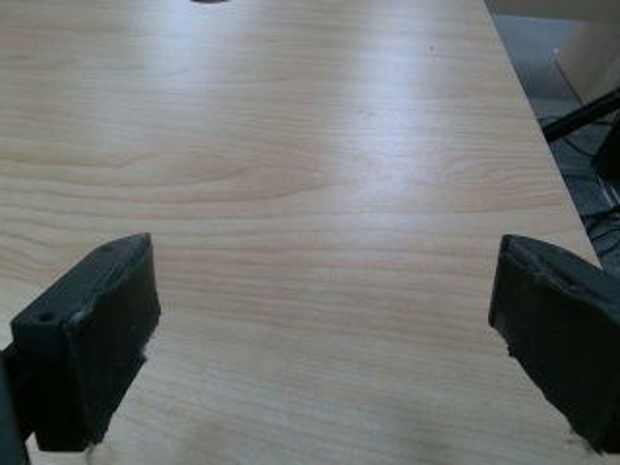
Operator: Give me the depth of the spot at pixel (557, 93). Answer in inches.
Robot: 54.9in
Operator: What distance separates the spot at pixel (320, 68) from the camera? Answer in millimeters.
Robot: 281mm
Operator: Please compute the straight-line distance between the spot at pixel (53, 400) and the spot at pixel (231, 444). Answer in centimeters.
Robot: 6.0cm
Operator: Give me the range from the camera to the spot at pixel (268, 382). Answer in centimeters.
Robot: 12.4cm
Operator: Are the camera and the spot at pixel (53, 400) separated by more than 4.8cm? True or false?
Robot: true
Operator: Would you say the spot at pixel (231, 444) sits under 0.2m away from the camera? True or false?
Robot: true
